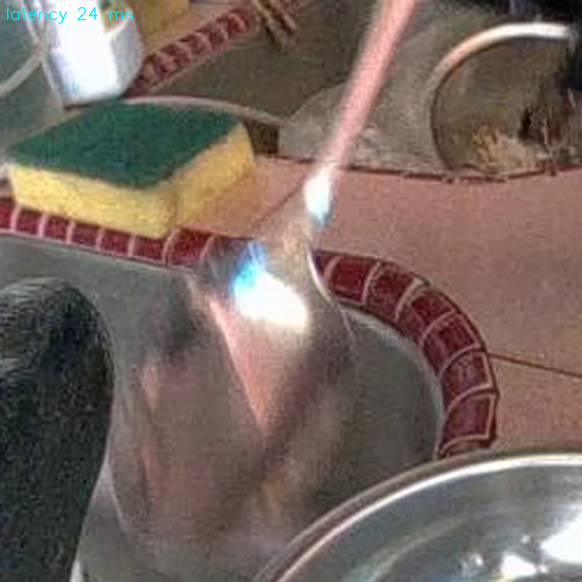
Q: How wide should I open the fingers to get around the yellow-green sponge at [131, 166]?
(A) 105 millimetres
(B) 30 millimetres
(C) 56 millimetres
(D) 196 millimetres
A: (A) 105 millimetres
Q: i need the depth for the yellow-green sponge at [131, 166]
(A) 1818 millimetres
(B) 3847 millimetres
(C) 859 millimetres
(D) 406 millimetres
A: (D) 406 millimetres
